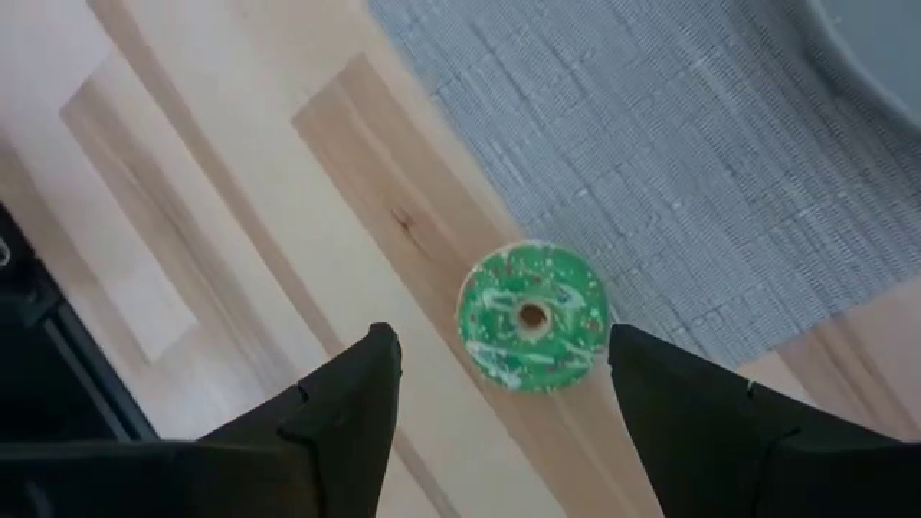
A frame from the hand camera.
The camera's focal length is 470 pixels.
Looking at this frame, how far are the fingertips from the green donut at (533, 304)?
about 3.8 cm
